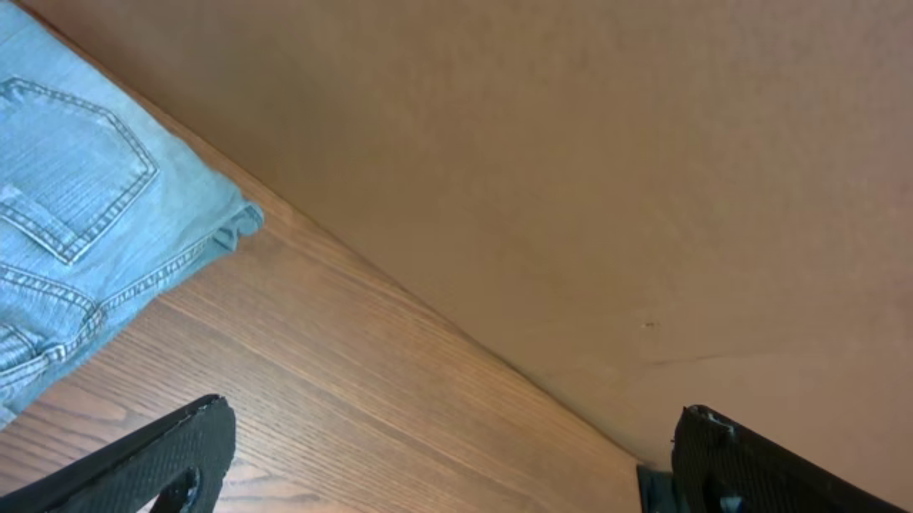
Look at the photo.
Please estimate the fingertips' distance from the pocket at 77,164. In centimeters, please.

40.8

